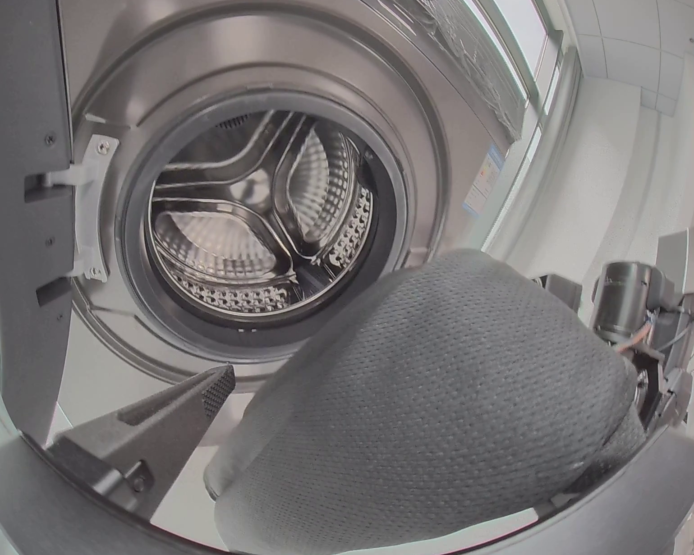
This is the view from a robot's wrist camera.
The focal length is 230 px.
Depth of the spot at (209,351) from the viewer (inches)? Maybe 10.2 in.
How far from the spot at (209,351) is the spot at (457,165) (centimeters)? I get 40.0 cm.
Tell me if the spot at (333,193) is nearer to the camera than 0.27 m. nope
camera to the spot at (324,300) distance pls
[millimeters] The depth is 385 mm.
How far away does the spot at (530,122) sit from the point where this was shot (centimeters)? Around 143.9 cm.
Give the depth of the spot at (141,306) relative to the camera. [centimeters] Depth: 19.0 cm.
